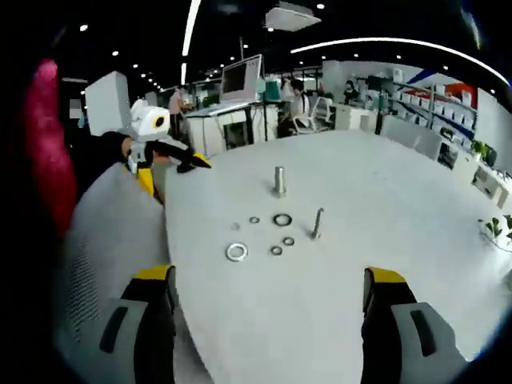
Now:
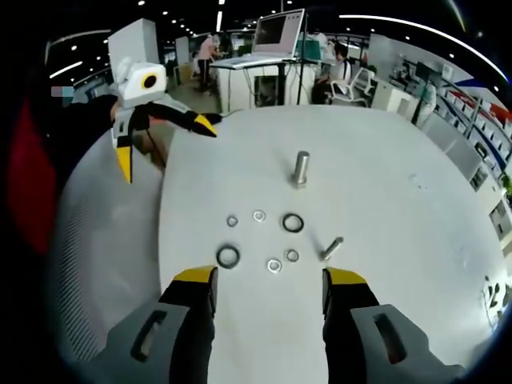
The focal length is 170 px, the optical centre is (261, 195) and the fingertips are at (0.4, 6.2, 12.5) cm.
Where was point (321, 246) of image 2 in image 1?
[309, 229]
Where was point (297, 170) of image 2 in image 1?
[277, 182]
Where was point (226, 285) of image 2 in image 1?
[238, 272]
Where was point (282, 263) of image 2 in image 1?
[282, 248]
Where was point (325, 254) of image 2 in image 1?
[314, 234]
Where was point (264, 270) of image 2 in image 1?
[267, 256]
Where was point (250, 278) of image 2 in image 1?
[258, 264]
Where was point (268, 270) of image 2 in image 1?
[271, 256]
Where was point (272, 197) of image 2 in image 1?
[261, 206]
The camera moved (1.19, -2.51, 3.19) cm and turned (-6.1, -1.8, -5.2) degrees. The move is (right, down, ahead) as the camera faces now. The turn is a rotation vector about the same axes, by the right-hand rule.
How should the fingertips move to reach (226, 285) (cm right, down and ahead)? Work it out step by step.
Same point in image 1: (238, 272)
Lens distortion: too large to triangulate
Depth by eye ≈ 19.0 cm
Right of the camera ≈ -4.5 cm
Down from the camera ≈ 11.4 cm
From the fingertips = (right, down, depth) - fingertips = (-4.5, 11.4, 19.0) - (0.4, 6.2, 12.5) = (-4.9, 5.2, 6.5) cm
Between the fingers? no
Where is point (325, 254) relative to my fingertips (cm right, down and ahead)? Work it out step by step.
Same point in image 1: (314, 234)
Lens distortion: too large to triangulate
Depth by eye ≈ 19.8 cm
Right of the camera ≈ 8.1 cm
Down from the camera ≈ 7.6 cm
From the fingertips = (right, down, depth) - fingertips = (8.1, 7.6, 19.8) - (0.4, 6.2, 12.5) = (7.7, 1.4, 7.3) cm
Between the fingers? no
